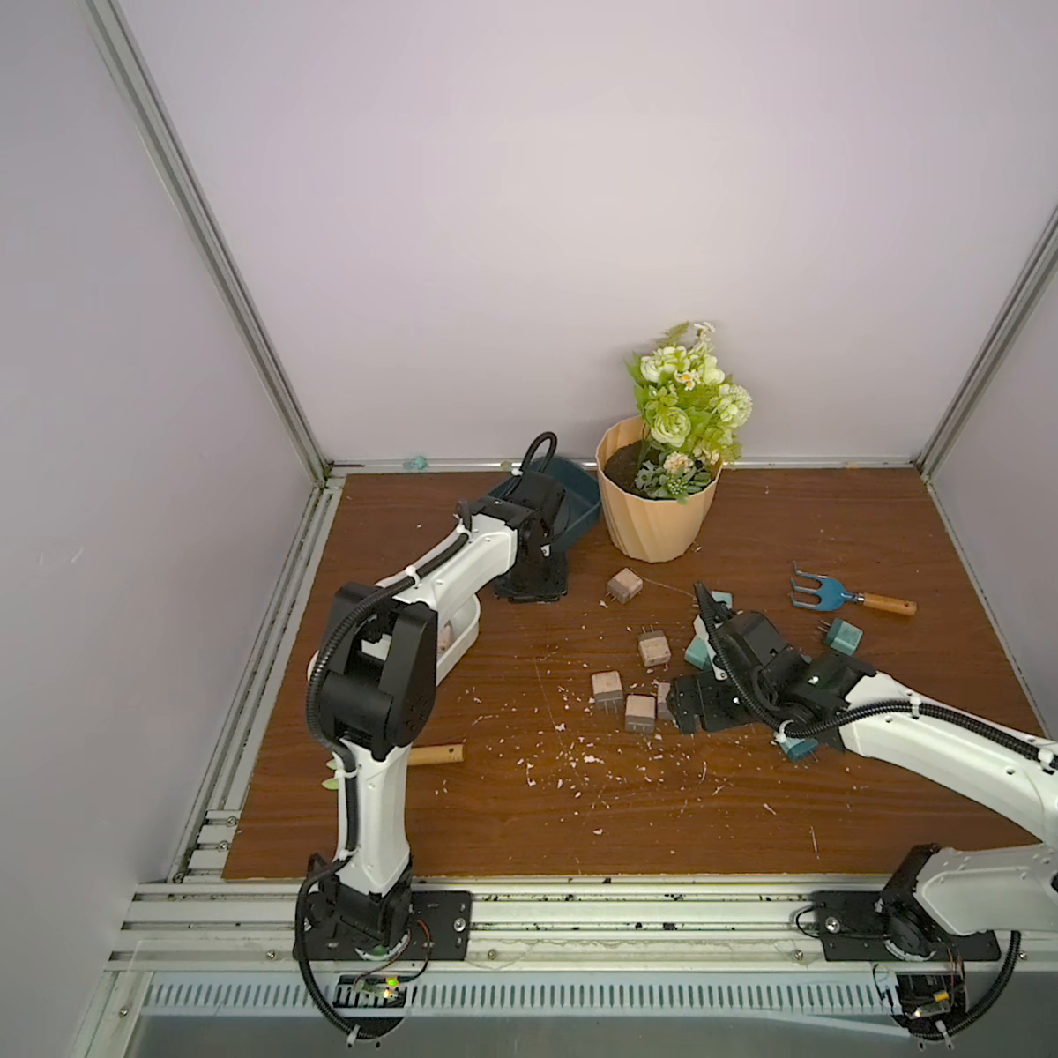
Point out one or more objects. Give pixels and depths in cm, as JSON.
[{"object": "peach ribbed flower pot", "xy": [649, 528], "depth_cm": 99.1}, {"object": "blue garden rake wooden handle", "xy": [833, 594], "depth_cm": 104.7}, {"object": "artificial green flower plant", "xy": [694, 413], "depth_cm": 91.9}]
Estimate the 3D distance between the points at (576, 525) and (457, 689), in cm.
32.1
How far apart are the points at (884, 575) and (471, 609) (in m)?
0.687
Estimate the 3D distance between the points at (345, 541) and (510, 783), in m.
0.536
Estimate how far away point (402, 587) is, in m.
0.562
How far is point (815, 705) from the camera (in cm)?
58.1
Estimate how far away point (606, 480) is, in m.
0.968
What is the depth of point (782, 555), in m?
1.096
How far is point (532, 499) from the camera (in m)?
0.794
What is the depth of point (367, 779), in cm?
57.5
